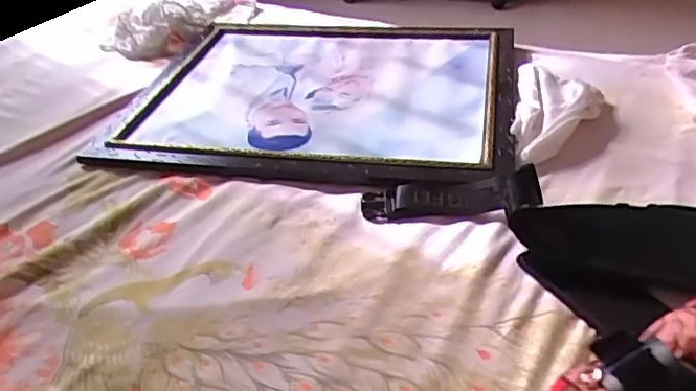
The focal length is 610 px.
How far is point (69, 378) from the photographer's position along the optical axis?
21.88 inches

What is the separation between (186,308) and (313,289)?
0.419ft

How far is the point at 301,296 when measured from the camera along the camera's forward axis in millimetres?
626

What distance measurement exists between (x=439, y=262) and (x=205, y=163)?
347 mm

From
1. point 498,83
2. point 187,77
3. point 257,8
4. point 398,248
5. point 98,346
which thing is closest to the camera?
point 98,346

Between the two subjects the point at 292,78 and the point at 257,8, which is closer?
the point at 292,78

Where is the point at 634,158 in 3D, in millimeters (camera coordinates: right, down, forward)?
(382, -49, 814)

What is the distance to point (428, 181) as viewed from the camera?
75.0 centimetres

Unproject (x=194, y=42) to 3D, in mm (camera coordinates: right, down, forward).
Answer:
(-289, -288, 1153)

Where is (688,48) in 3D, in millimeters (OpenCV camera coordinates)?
(538, -232, 965)

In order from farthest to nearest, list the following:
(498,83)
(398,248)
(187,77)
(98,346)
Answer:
(187,77) → (498,83) → (398,248) → (98,346)

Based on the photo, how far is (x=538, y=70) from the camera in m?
1.00

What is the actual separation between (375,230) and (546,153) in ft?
0.89

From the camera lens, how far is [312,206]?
2.454 feet

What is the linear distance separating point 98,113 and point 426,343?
63.3 centimetres

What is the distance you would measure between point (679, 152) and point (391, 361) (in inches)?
21.06

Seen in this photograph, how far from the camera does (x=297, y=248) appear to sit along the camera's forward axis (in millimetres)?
690

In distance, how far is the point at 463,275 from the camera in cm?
64.5

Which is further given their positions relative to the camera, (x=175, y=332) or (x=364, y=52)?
(x=364, y=52)

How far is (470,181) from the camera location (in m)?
0.74

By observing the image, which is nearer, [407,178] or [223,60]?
[407,178]

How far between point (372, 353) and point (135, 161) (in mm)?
456

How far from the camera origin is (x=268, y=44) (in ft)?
3.74
